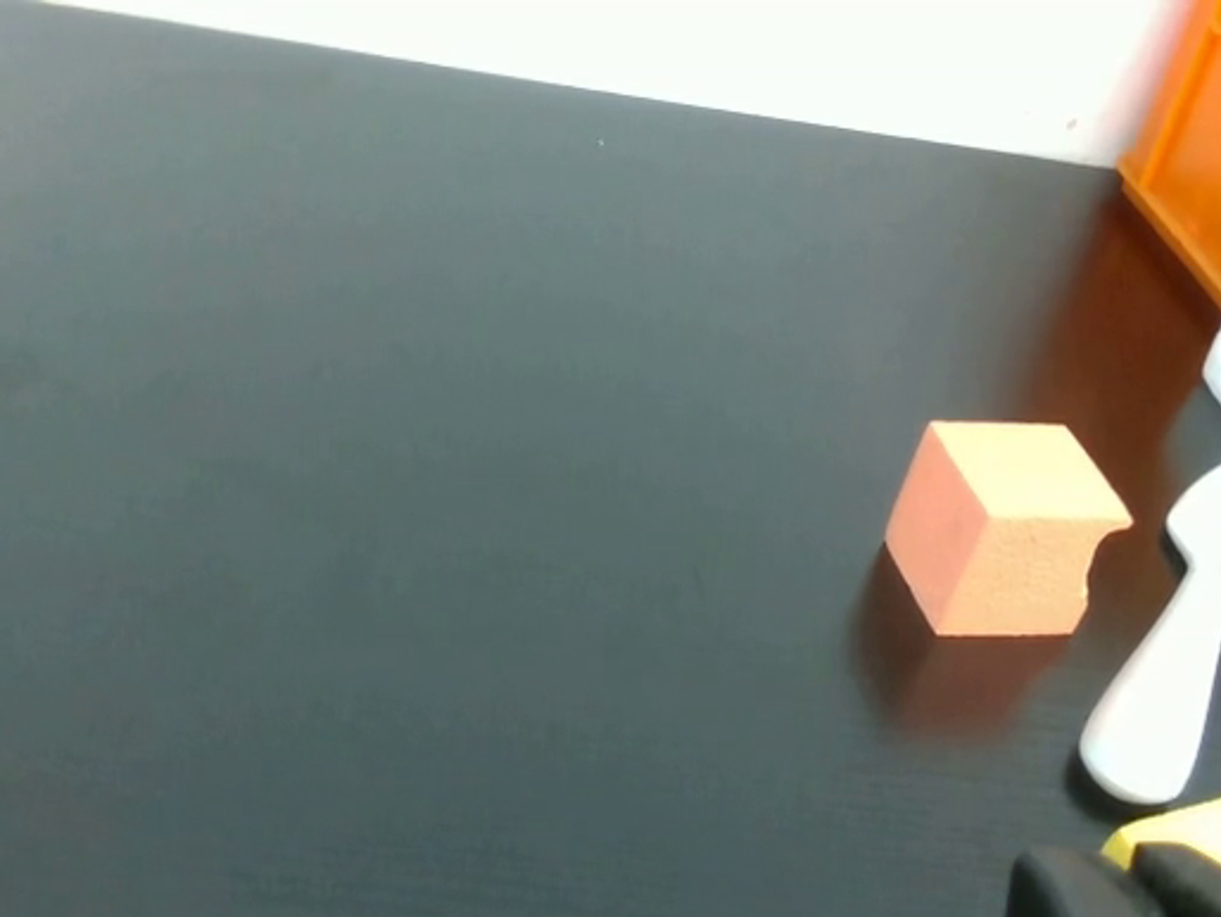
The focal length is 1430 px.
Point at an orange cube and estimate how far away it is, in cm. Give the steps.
Location: (1006, 509)
Endpoints: (889, 527), (1108, 532)
Size in the image = sqrt((1108 - 889)^2 + (532 - 527)^2) = 219 px
Real size ≈ 5.3 cm
Depth = focal length * real size / size in the image = 1430 * 5.3 / 219 = 34.6 cm
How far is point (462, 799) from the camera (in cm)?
28.4
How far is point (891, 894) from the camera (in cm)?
28.3
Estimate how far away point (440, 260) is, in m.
0.447
